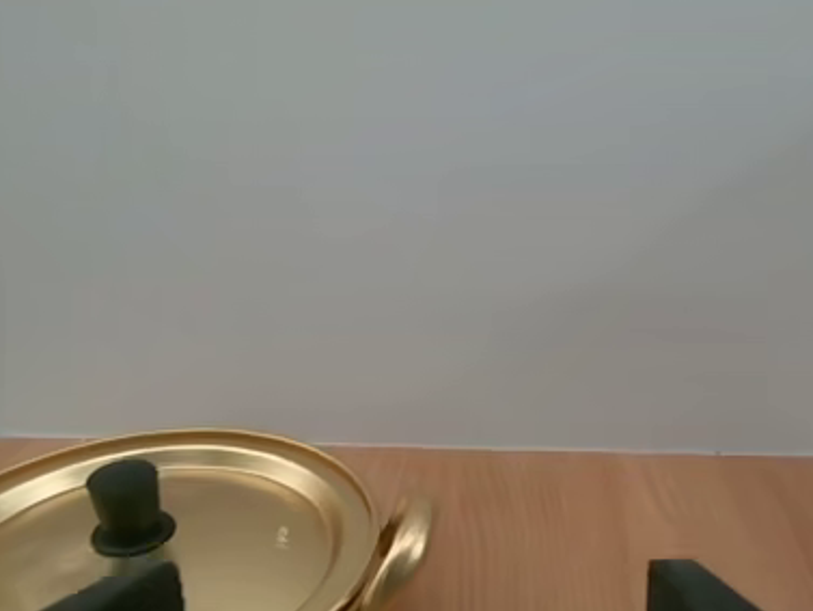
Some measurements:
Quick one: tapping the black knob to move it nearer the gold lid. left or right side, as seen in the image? left
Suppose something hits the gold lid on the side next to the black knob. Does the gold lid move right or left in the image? right
